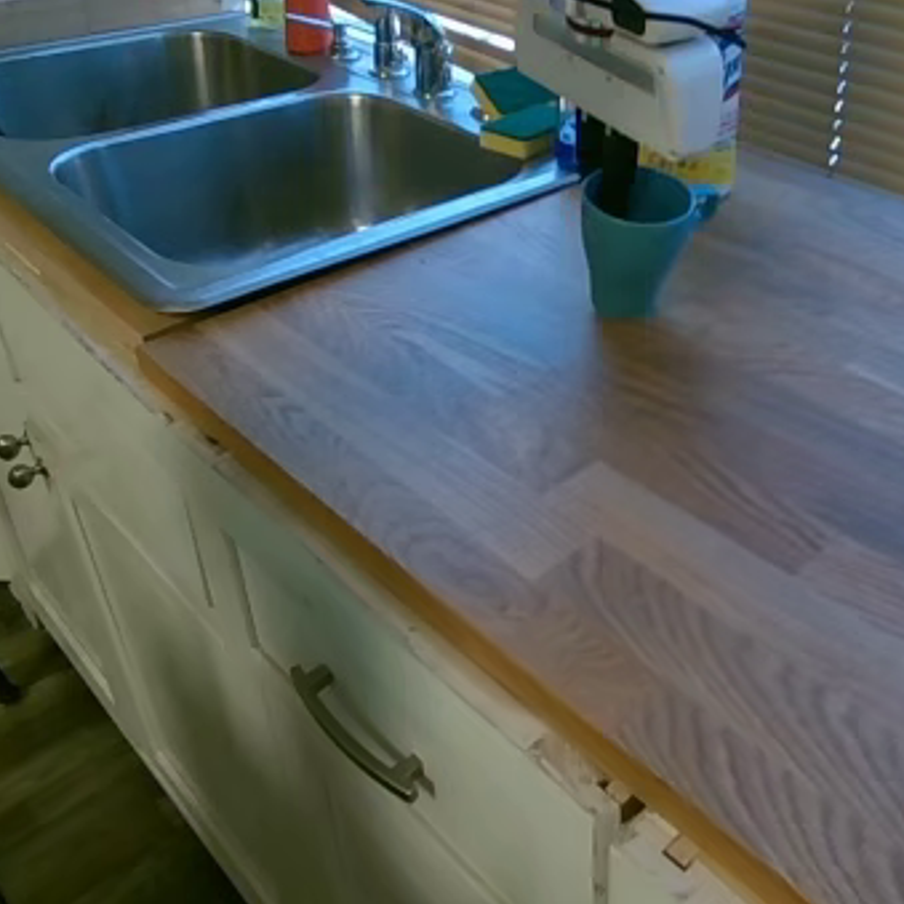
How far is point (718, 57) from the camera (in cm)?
66.3
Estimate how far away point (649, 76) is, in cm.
67.9
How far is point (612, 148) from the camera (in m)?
0.749
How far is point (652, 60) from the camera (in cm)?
65.3
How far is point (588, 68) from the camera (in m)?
0.727
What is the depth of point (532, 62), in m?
0.784
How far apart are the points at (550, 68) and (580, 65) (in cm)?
3.9
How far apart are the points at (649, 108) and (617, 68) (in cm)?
4.2
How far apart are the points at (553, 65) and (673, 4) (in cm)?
14.6
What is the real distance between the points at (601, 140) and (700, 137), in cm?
10.4
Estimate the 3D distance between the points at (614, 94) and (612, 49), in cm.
3.0
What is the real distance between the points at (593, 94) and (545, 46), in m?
0.062
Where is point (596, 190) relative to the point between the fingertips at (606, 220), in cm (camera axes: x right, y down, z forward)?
-0.8, -1.9, -2.2
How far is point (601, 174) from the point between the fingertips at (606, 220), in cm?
4.6
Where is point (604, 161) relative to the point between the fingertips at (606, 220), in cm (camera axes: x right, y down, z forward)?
-0.2, -3.7, -4.5
